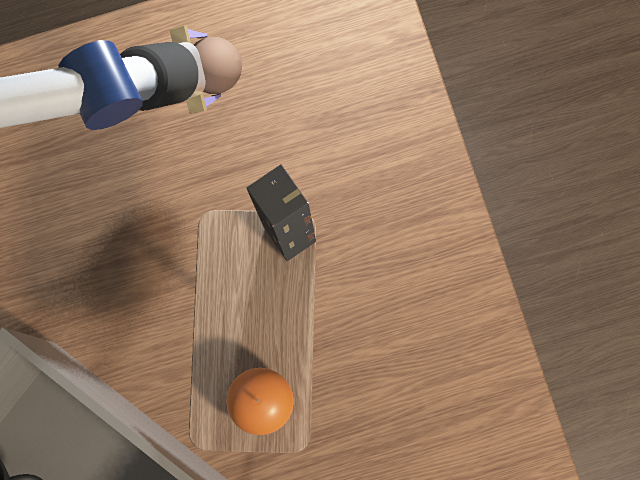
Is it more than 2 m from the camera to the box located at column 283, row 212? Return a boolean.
false
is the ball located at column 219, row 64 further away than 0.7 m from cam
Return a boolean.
true
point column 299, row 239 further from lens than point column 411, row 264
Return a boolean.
false
